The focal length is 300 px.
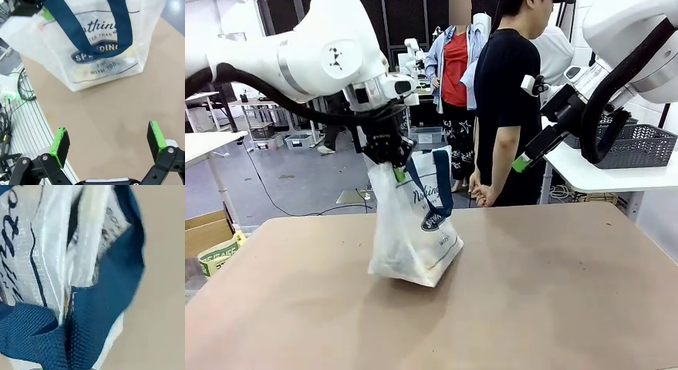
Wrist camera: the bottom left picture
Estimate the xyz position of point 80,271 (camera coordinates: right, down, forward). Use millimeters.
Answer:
(-5, -2, 124)

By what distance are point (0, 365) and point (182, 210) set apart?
0.364 m

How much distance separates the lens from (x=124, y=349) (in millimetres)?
472

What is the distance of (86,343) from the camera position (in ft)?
0.401

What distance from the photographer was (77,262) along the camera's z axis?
123 mm

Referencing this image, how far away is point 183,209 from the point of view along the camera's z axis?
1.464 feet

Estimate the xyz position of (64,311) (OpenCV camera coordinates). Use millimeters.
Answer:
(-11, 14, 123)

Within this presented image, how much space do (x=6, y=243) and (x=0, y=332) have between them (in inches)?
1.46

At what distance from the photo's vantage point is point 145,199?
0.430 meters

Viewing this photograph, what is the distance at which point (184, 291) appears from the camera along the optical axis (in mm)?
475

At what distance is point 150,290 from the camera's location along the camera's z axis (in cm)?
46.1

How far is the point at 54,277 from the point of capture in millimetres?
119

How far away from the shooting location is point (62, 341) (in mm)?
117

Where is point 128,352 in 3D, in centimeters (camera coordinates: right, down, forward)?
(5.8, 12.1, 47.6)

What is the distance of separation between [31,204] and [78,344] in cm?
5.9
